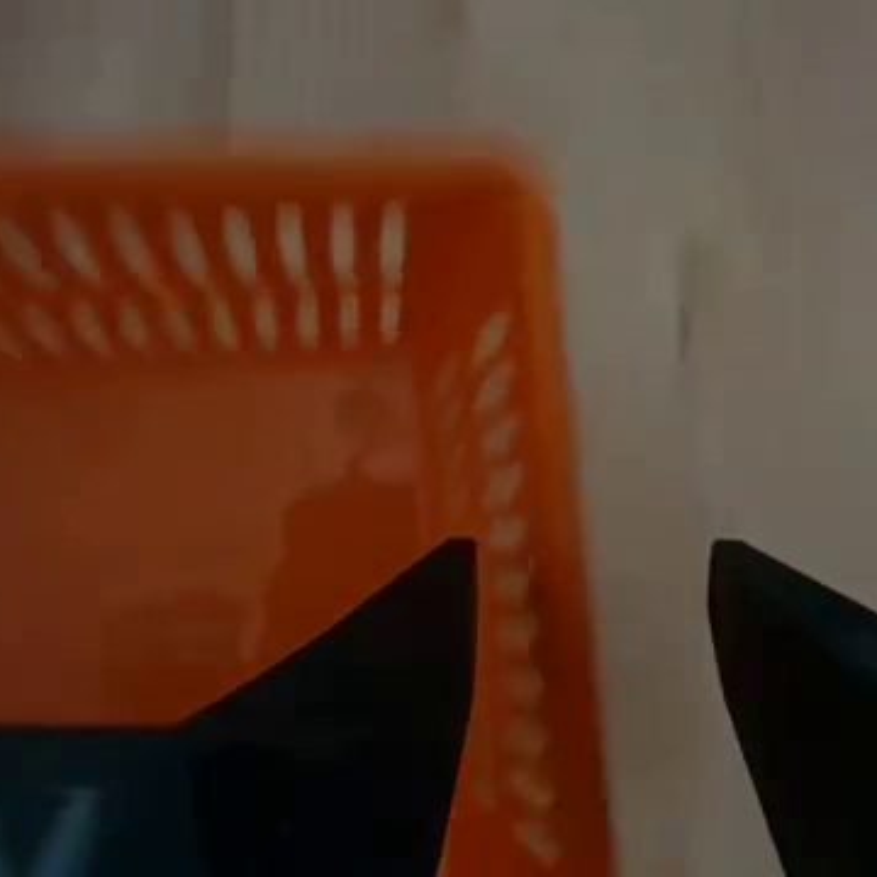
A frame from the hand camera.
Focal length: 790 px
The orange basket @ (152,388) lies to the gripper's left.
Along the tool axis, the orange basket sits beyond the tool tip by 0.043 meters.
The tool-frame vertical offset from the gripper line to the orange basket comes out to 0.016 meters up.
